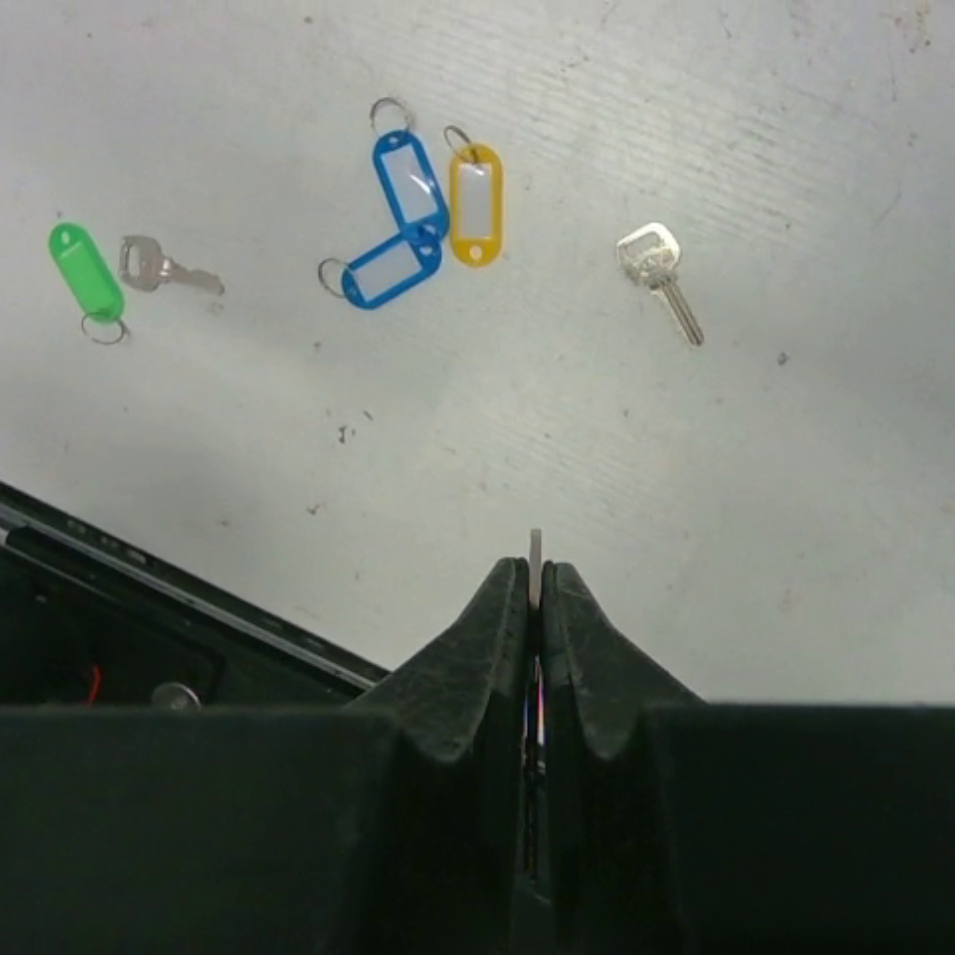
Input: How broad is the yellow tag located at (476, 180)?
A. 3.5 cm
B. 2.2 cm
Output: B
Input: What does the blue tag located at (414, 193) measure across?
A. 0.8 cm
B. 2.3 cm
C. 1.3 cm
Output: B
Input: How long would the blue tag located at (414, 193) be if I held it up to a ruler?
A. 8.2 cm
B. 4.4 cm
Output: B
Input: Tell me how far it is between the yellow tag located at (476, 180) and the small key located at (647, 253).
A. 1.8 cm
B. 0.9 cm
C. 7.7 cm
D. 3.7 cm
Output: C
